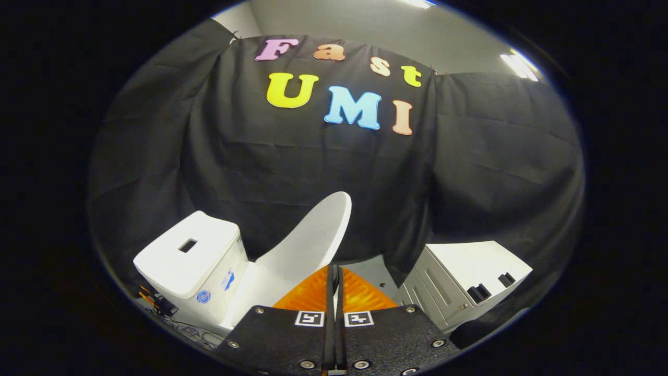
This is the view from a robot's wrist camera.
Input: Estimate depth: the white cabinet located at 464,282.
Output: 31.1 cm
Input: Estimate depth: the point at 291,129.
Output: 94.9 cm
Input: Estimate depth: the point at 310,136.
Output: 98.2 cm
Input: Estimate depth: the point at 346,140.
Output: 103.0 cm
